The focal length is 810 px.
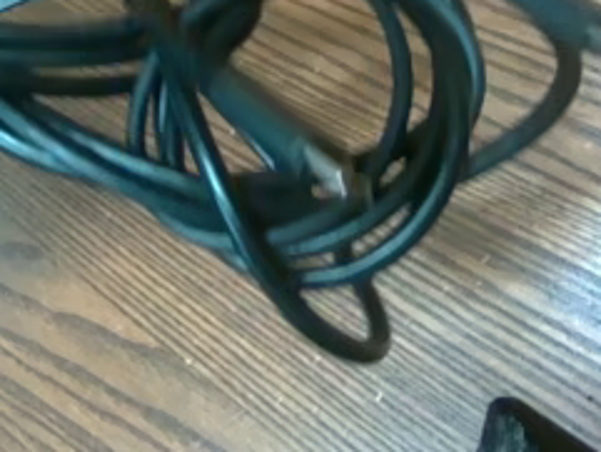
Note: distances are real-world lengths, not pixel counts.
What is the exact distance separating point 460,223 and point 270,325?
0.070m

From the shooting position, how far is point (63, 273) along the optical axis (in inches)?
12.20

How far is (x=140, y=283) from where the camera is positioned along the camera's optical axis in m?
0.292

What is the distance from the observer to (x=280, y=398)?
264mm

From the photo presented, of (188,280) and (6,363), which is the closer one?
(188,280)

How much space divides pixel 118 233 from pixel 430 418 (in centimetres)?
12.9

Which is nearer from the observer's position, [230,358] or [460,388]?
[460,388]

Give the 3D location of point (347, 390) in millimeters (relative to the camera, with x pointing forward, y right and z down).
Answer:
(254, 13, 49)

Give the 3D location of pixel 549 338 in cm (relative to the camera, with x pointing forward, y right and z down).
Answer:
(22.9, 6.5, 2.9)

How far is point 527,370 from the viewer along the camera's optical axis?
0.231 metres

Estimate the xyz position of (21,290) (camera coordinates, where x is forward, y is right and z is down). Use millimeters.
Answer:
(320, -113, 26)

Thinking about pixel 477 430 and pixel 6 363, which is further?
pixel 6 363

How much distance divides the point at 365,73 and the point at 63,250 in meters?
0.138

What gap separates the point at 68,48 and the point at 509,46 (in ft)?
0.459

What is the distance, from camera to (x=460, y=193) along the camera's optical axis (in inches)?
9.50

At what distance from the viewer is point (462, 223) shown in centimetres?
24.1

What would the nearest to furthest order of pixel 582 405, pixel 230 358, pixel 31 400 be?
1. pixel 582 405
2. pixel 230 358
3. pixel 31 400

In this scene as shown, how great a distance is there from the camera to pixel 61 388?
30.6 cm

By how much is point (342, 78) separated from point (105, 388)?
0.460 feet

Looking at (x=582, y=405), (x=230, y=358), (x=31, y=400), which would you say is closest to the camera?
(x=582, y=405)

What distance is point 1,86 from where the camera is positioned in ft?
0.474

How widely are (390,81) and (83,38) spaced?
0.128 m

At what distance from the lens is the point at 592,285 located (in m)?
0.225
